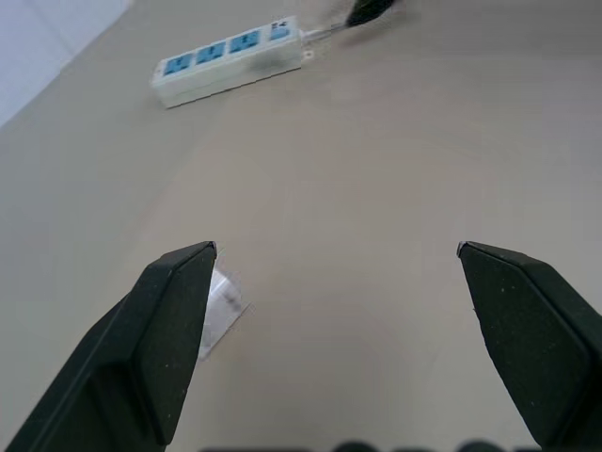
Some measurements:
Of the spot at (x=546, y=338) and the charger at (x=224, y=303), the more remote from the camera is the charger at (x=224, y=303).
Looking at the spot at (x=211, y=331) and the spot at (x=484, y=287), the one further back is the spot at (x=211, y=331).
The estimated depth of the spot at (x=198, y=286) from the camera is 0.091 meters.
